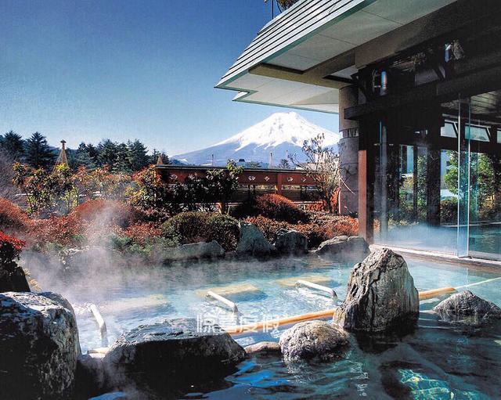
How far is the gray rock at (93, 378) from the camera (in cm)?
277.1
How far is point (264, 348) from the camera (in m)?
3.29
